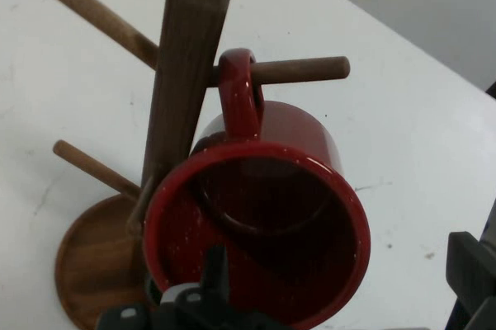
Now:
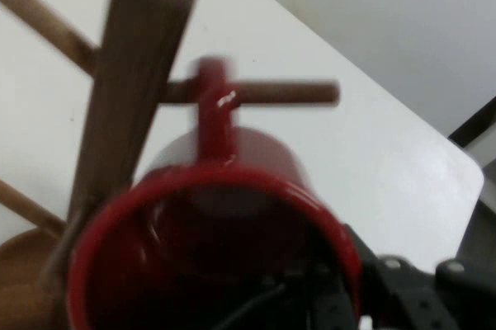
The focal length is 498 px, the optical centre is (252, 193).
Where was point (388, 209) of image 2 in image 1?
[425, 165]
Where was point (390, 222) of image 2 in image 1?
[428, 177]
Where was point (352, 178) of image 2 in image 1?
[390, 138]
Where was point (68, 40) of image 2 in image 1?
[134, 43]
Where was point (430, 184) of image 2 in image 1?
[468, 139]
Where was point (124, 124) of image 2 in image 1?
[180, 104]
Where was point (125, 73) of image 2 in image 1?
[179, 65]
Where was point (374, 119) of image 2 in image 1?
[410, 79]
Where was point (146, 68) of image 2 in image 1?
[194, 61]
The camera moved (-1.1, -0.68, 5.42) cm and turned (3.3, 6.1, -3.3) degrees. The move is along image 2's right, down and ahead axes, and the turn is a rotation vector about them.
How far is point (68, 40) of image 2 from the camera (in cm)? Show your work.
Match in image 1: (134, 43)
Lens distortion: small
With the camera's turn undone = (134, 43) rotated by (-3.3, -6.1, 3.3) degrees = (87, 62)
Parallax in y = 62 - 40 = 22 px
Pixels from centre = 62 - 193 = -131 px
Depth = (focal length × move down - pixels from centre × move ahead) / parallax = (498 × (-0.68) - (-131) × 5.42) / 22 = (-338.64 - (-710.02)) / 22 = 371.38 / 22 = 16.9 cm
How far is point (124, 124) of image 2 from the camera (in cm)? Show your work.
Match in image 1: (180, 104)
Lens distortion: small
With the camera's turn undone = (180, 104) rotated by (-3.3, -6.1, 3.3) degrees = (130, 126)
Parallax in x = 130 - 124 = 6 px, too small to triangulate
Depth ≈ 17.8 cm
